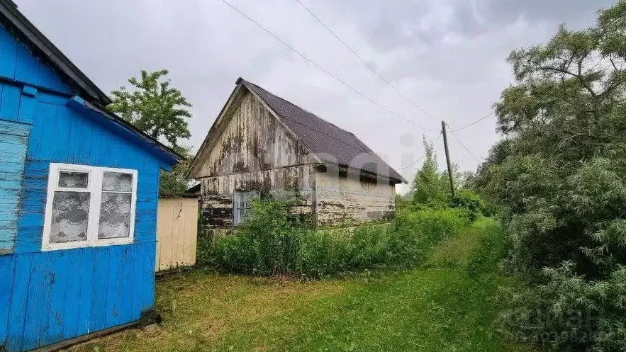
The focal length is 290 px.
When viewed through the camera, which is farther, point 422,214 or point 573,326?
point 422,214

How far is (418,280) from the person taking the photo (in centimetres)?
780

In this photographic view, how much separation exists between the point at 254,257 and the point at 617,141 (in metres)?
8.23

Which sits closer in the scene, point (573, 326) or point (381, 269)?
point (573, 326)

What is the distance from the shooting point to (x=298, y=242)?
8.19m

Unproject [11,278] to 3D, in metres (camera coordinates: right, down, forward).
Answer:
(-3.99, 1.36, 3.86)

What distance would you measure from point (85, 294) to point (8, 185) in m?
1.84

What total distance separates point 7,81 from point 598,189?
785 cm

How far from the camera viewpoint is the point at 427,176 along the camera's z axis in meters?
20.6

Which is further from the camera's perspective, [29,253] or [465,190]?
[465,190]

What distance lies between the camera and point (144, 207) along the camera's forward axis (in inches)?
202

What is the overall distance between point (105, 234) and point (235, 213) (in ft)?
20.2

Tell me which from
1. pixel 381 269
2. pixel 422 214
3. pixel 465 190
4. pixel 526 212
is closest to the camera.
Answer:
pixel 526 212

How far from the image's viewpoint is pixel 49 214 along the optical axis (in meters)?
4.20

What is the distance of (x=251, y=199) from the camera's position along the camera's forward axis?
408 inches

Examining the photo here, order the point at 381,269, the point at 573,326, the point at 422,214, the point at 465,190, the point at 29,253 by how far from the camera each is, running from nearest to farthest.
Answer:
1. the point at 573,326
2. the point at 29,253
3. the point at 381,269
4. the point at 422,214
5. the point at 465,190

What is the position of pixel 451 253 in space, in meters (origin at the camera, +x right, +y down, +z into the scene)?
(5.01, 2.80, 10.16)

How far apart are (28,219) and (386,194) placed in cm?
1246

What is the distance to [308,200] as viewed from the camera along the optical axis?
9.20 meters

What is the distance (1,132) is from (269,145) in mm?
6753

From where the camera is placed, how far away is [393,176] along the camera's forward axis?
1442cm

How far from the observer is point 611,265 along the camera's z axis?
3075 mm

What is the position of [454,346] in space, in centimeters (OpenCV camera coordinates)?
(204, 245, 405)
